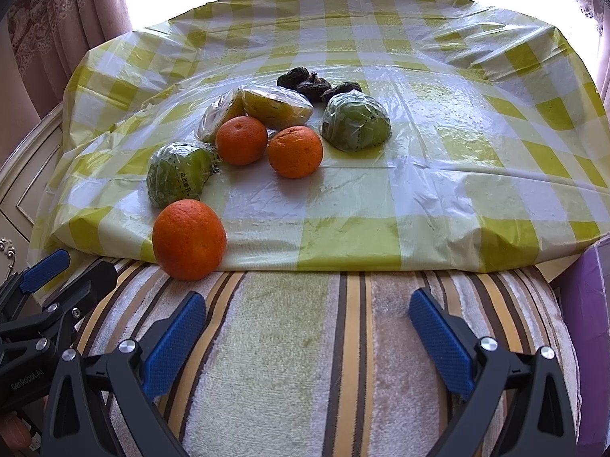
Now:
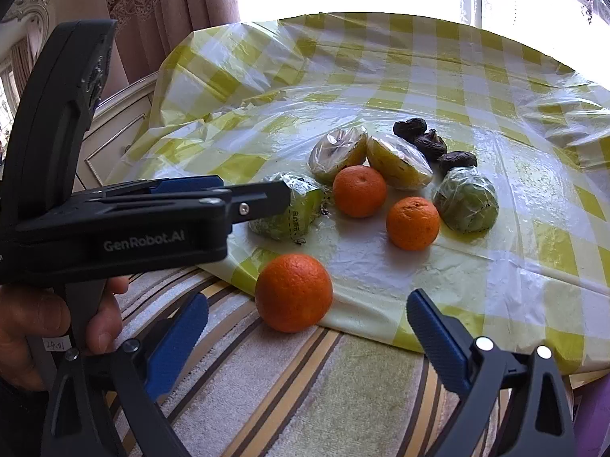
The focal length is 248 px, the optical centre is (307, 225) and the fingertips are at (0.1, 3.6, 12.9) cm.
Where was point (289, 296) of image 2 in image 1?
[176, 230]
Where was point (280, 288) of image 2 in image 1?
[167, 225]
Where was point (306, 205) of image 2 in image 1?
[192, 165]
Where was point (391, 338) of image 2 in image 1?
[294, 263]
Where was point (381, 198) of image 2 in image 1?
[262, 139]
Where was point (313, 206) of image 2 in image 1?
[201, 166]
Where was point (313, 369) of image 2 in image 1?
[216, 323]
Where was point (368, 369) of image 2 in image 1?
[273, 307]
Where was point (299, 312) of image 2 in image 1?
[190, 246]
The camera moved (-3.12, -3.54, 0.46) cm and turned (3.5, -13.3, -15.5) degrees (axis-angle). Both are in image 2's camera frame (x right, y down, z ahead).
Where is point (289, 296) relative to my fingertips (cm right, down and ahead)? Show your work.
Same point in image 1: (176, 230)
Lens distortion: large, but it mostly cancels out here
With the camera's turn undone = (176, 230) rotated by (-3.5, 13.3, 15.5) degrees = (243, 219)
Shift in y = 219 - 296 = -77 px
Pixels from centre = 219 - 225 = -6 px
Depth = (focal length * move down - pixels from centre * move ahead) / shift = (248 * (-3.54) - (-6) * 0.46) / (-77) = (-877.92 - (-2.76)) / (-77) = -875.16 / (-77) = 11.4 cm
Right of the camera ~ -0.9 cm
Down from the camera ~ 3.4 cm
From the fingertips = (right, down, depth) - fingertips = (-0.9, 3.4, 11.4) - (0.1, 3.6, 12.9) = (-1.0, -0.2, -1.5) cm
Is that point where the fingertips would close? yes
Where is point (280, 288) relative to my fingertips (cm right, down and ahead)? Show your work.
Same point in image 1: (167, 225)
Lens distortion: large, but it mostly cancels out here
With the camera's turn undone = (167, 225) rotated by (-3.5, 13.3, 15.5) degrees = (237, 213)
Shift in y = 213 - 288 = -75 px
Pixels from centre = 213 - 225 = -12 px
Depth = (focal length * move down - pixels from centre * move ahead) / shift = (248 * (-3.54) - (-12) * 0.46) / (-75) = (-877.92 - (-5.52)) / (-75) = -872.4 / (-75) = 11.6 cm
Right of the camera = (x - centre x) * depth / focal length = (280 - 307) * 11.6 / 248 = -1.3 cm
Down from the camera = (y - centre y) * depth / focal length = (288 - 225) * 11.6 / 248 = 2.9 cm
From the fingertips = (right, down, depth) - fingertips = (-1.3, 2.9, 11.6) - (0.1, 3.6, 12.9) = (-1.4, -0.7, -1.3) cm
Is that point where the fingertips would close? yes
